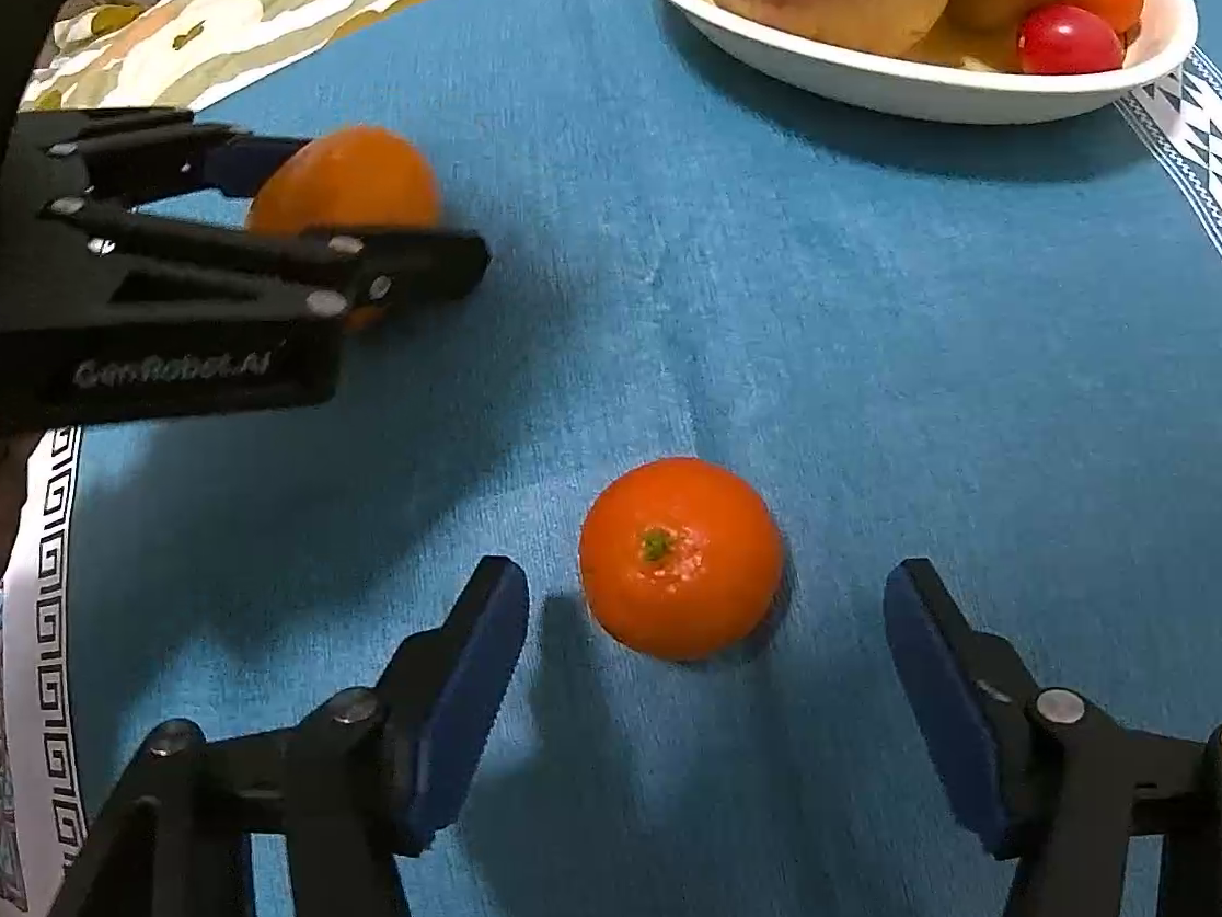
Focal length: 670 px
If the small red round fruit at (x=1061, y=35) were picked up and set down at the large orange at (x=356, y=174), it would have traveled across the image to the left.
the location of the orange-coloured fruit at (x=678, y=545) relative to the large orange at (x=356, y=174), in camera left/right, up/down, forward/back: 8.0 cm right, 7.8 cm down and 3.3 cm back
For the orange-coloured fruit at (x=678, y=545) versus the small red round fruit at (x=1061, y=35) in the camera frame, the vertical direction is down.
